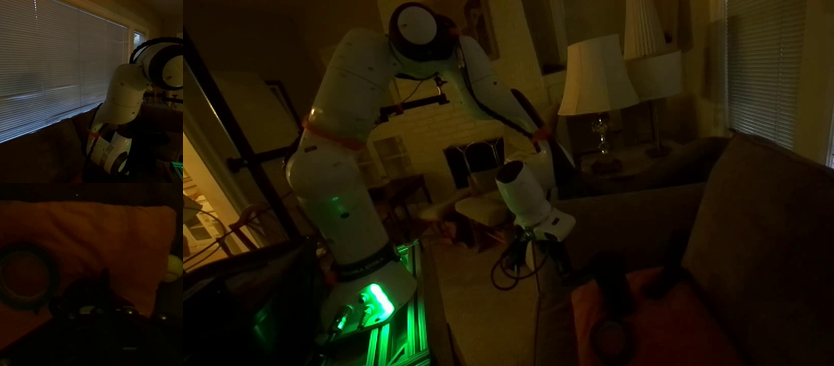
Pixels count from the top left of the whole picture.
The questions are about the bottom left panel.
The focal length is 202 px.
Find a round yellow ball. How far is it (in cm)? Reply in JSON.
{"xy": [175, 269], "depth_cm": 40.8}
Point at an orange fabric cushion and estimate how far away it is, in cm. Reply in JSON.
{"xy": [102, 235], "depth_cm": 31.1}
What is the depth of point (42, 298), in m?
0.312
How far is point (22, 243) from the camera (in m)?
0.294
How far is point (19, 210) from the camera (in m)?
0.309
